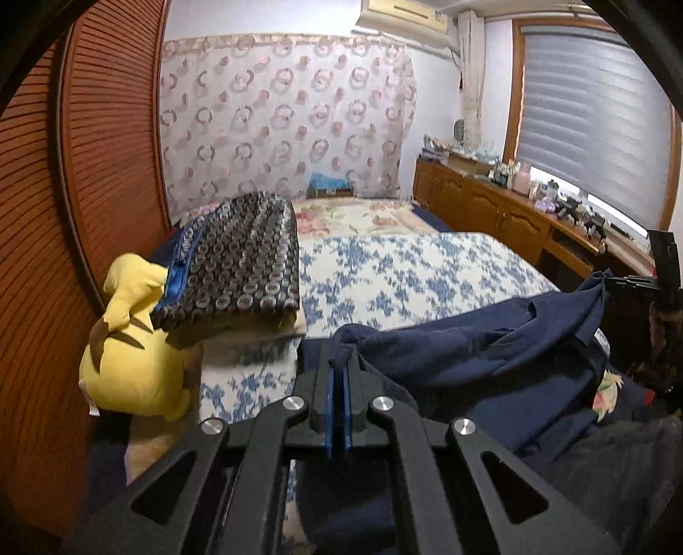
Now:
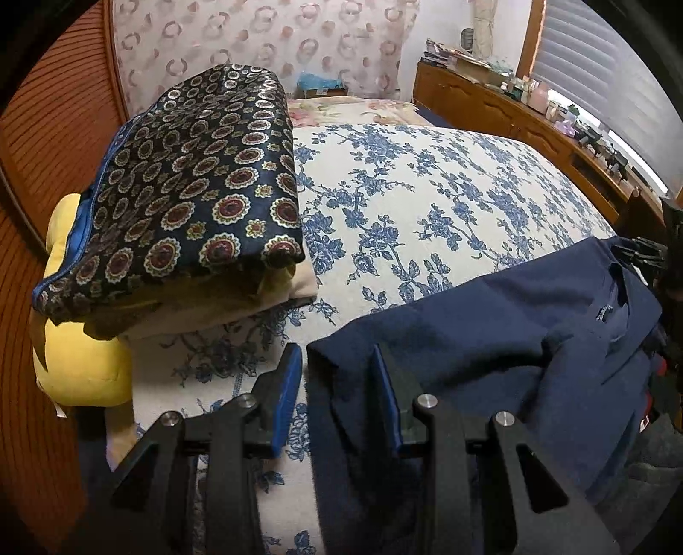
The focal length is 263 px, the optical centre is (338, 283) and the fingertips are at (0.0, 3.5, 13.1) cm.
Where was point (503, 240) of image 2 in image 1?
[426, 309]
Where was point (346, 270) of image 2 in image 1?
[322, 324]
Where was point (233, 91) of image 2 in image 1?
[265, 215]
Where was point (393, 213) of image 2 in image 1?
[354, 297]
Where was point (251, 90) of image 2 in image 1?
[276, 220]
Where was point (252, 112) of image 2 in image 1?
[278, 239]
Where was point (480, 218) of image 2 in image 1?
[412, 298]
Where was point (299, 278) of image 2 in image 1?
[298, 323]
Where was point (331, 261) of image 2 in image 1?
[315, 320]
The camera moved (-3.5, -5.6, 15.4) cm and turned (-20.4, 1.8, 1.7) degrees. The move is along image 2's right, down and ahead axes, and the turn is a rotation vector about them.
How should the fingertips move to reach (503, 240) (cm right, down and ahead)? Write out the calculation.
Same point in image 1: (426, 309)
Lens distortion: too large to triangulate
Estimated depth: about 20.5 cm
Right of the camera: about 15.2 cm
Down from the camera: about -3.9 cm
From the fingertips = (right, down, depth) - fingertips = (15.2, -3.9, 20.5) - (0.0, 3.5, 13.1) = (15.2, -7.4, 7.4) cm
Would the fingertips close on that exact spot? no
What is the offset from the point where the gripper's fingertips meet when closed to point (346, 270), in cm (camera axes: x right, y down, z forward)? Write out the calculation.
Same point in image 1: (322, 324)
Lens distortion: small
With the camera's turn undone = (322, 324) rotated by (20.4, -1.8, -1.7) degrees = (313, 230)
Parallax in y = 230 - 270 = -40 px
Pixels from centre = 230 - 283 = -53 px
Depth = (focal length * move down - pixels from centre * move ahead) / parallax = (263 * (-5.6) - (-53) * 15.4) / (-40) = (-1472.8 - (-816.2)) / (-40) = -656.6 / (-40) = 16.4 cm
Right of the camera = (x - centre x) * depth / focal length = (346 - 338) * 16.4 / 263 = 0.5 cm
Down from the camera = (y - centre y) * depth / focal length = (270 - 283) * 16.4 / 263 = -0.8 cm
From the fingertips = (right, down, depth) - fingertips = (0.5, -0.8, 16.4) - (0.0, 3.5, 13.1) = (0.5, -4.3, 3.3) cm
Would the fingertips close on that exact spot? no
